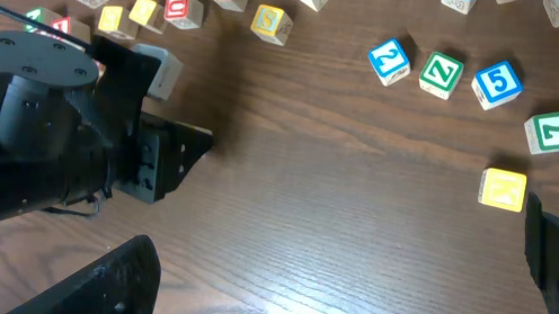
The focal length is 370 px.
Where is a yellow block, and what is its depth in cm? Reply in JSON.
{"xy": [503, 190], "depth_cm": 29.8}
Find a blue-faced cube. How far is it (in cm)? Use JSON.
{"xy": [497, 87], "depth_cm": 31.2}
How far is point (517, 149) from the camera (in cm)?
32.8
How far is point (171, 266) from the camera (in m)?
0.395
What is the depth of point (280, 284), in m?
0.361
